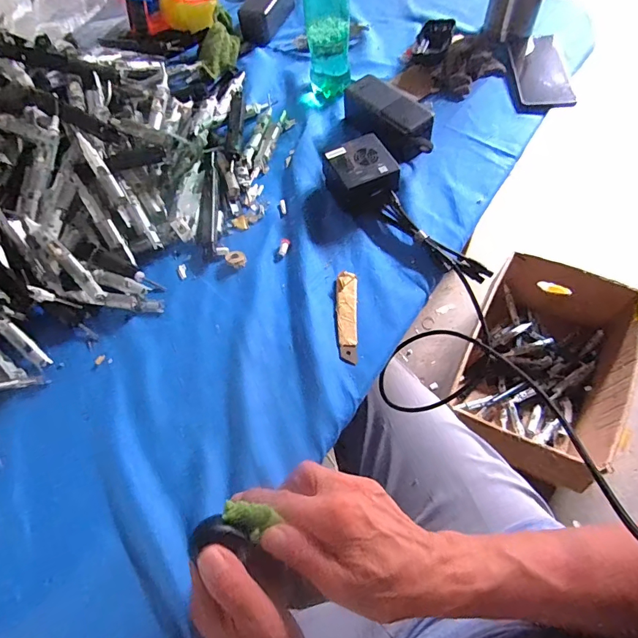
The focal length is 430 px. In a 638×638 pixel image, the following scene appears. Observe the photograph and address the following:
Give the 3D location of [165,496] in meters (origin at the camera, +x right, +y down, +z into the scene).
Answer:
(-0.140, 0.162, 0.390)

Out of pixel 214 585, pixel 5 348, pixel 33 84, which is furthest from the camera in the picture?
pixel 33 84

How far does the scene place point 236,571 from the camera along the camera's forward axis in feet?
0.88

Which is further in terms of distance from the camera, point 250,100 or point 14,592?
point 250,100

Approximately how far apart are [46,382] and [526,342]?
3.240 ft

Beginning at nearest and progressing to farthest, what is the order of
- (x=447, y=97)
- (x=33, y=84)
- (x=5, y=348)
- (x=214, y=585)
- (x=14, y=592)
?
(x=214, y=585)
(x=14, y=592)
(x=5, y=348)
(x=33, y=84)
(x=447, y=97)

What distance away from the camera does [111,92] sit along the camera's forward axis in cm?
55.4

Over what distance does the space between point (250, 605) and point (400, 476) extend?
0.26 m

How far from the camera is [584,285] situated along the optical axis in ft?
3.12

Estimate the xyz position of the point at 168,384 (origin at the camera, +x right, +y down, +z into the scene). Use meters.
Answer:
(-0.158, 0.069, 0.447)

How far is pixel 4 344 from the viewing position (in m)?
0.46

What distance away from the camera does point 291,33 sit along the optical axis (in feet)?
2.41

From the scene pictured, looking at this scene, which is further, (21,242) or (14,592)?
(21,242)

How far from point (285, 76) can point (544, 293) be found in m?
0.76

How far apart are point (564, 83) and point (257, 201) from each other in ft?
1.54

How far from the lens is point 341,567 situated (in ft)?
0.87

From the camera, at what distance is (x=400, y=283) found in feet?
1.57

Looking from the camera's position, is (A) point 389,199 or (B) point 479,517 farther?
(A) point 389,199

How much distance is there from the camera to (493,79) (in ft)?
2.04

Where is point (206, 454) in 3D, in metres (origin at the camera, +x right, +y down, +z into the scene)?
(-0.107, 0.129, 0.407)

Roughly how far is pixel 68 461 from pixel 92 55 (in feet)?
1.90

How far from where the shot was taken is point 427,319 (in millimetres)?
1149

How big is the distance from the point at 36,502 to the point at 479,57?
0.77m
